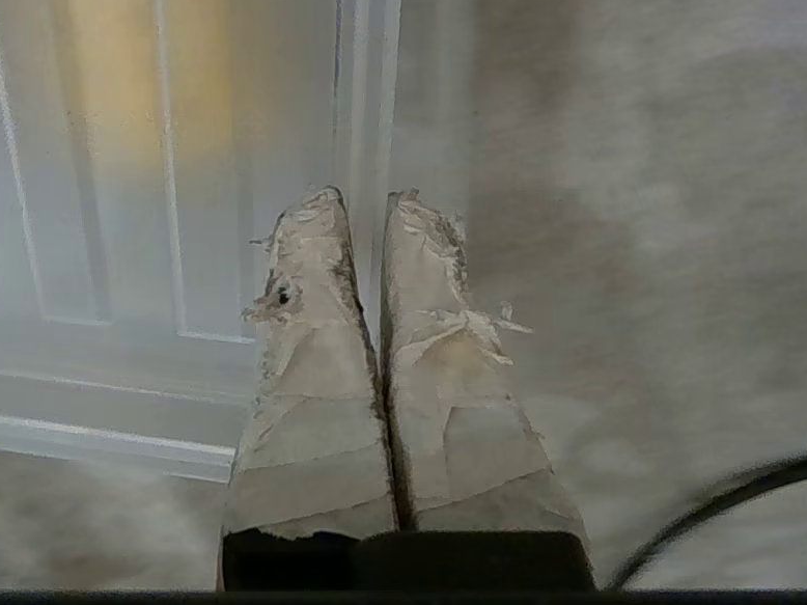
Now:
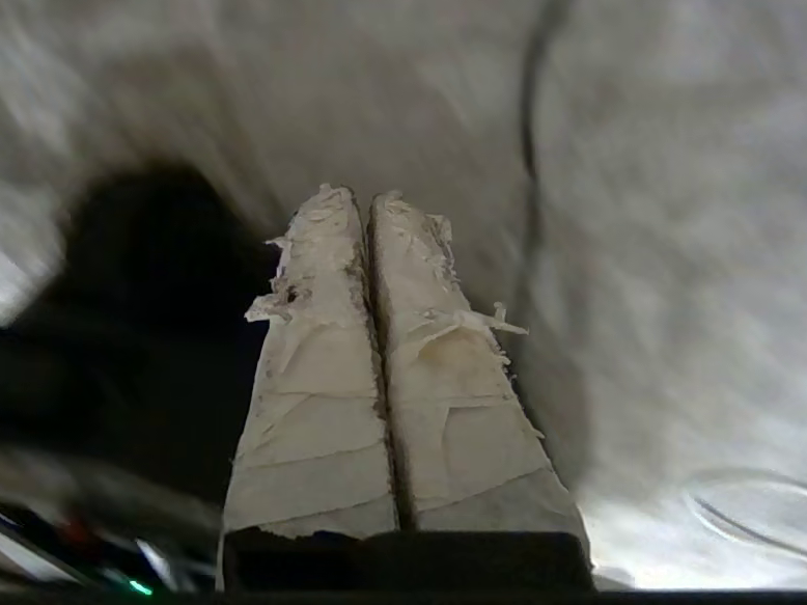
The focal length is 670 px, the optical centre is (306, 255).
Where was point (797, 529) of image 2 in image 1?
out of view
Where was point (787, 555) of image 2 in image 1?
out of view
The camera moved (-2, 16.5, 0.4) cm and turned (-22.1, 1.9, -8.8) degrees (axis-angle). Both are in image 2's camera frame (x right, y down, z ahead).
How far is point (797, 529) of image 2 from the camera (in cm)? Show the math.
In image 1: out of view, so can't triangulate
Depth by eye ≈ 61.8 cm
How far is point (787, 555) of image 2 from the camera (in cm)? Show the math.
In image 1: out of view, so can't triangulate
Depth by eye ≈ 66.0 cm
